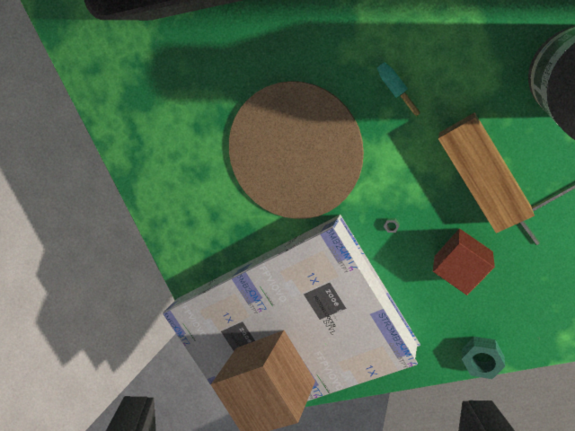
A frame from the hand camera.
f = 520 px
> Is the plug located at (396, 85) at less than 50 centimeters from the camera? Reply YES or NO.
YES.
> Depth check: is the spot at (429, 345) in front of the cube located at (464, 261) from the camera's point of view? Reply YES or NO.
NO.
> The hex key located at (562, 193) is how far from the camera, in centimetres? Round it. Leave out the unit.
34
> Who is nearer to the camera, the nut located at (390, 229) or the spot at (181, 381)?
nut located at (390, 229)
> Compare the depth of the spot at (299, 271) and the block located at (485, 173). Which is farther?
spot at (299, 271)
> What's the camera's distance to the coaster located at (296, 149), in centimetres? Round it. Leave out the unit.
39
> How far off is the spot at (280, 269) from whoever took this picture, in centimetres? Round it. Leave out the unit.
40
